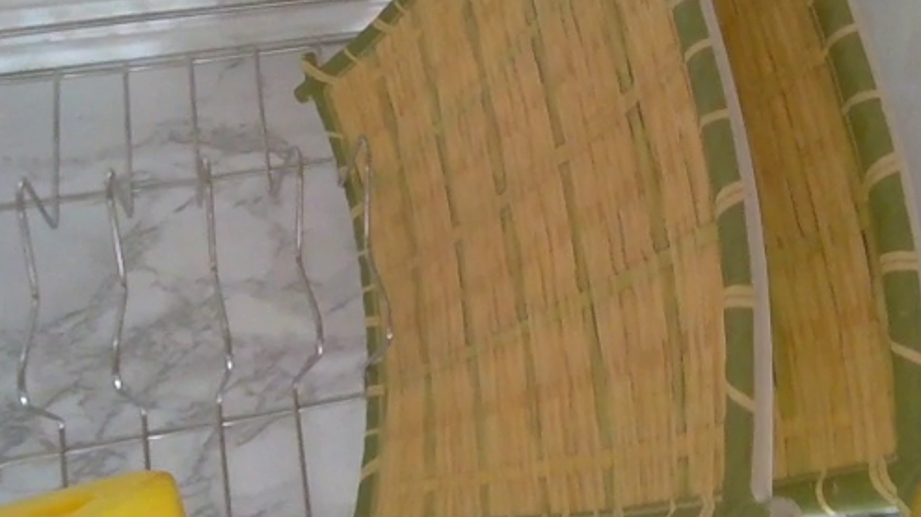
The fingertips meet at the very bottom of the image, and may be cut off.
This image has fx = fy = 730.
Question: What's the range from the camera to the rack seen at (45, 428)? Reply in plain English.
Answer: 31.8 cm or so.

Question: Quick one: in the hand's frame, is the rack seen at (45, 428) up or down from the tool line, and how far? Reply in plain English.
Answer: Move 14.0 cm down.

